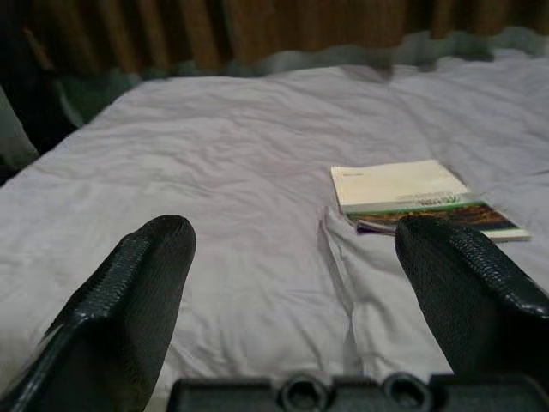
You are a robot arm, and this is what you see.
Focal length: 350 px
**Question:** distance the book at 413,193 and the surface at 478,194
**Answer:** Roughly 0.089m in a straight line.

**Question:** How far off is the book at 413,193 from whoever took this picture?
**Answer:** Approximately 0.537m.

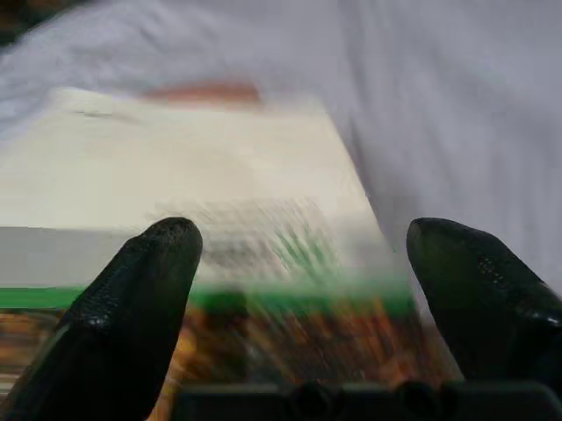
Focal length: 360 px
**Question:** distance the surface at 392,67 and the surface at 311,17
**Answer:** Roughly 0.163m in a straight line.

**Question:** How far off is the surface at 392,67 from whoever took this picture?
**Answer:** Approximately 0.315m.

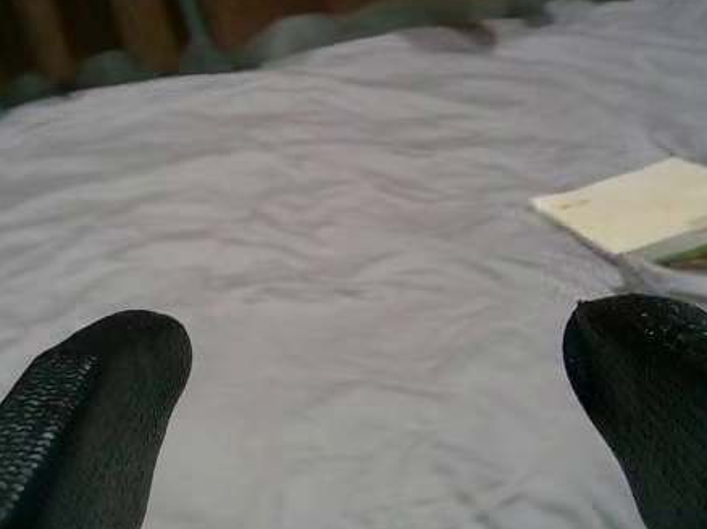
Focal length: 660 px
**Question:** distance the surface at 29,68 and the book at 690,208
**Answer:** Roughly 0.944m in a straight line.

**Question:** How far off is the book at 690,208 from whoever took this picture?
**Answer:** Approximately 0.636m.

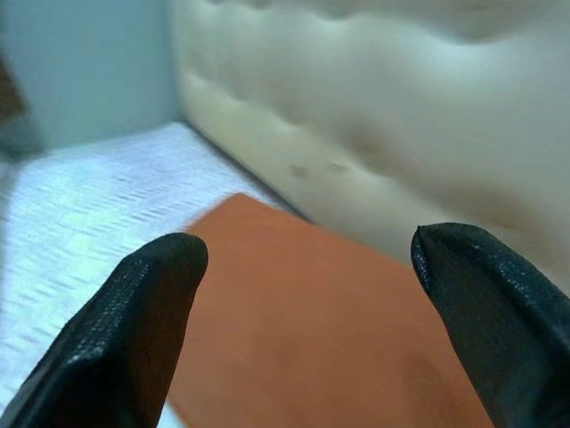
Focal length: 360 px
**Question:** distance the surface at 42,120 and the surface at 329,275
**Answer:** Roughly 0.789m in a straight line.

**Question:** How far off is the surface at 331,137 from whoever took this picture?
**Answer:** Approximately 0.458m.

